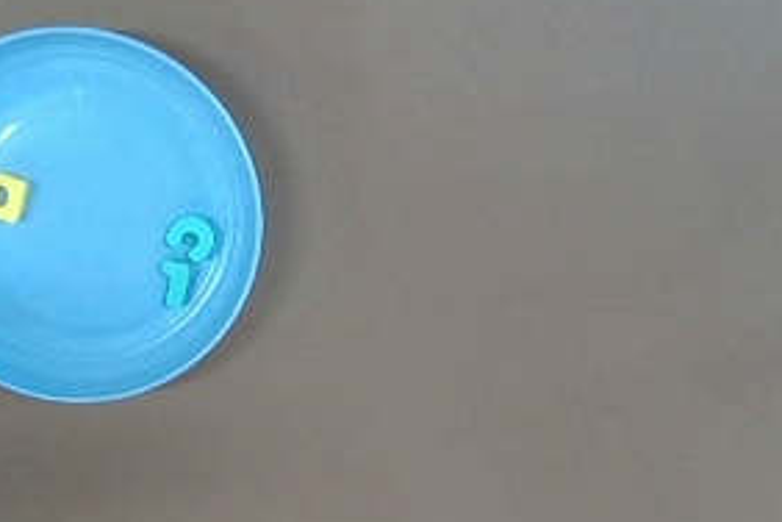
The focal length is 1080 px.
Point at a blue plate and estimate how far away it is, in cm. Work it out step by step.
Location: (70, 190)
Edge pixels: (73, 29), (73, 401)
Apparent size = 401 - 29 = 372 px
Physical size ≈ 19.6 cm
Depth = focal length · physical size / apparent size = 1080 · 19.6 / 372 = 56.9 cm
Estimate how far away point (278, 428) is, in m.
0.61
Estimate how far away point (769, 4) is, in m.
0.56
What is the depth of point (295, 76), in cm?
56.7
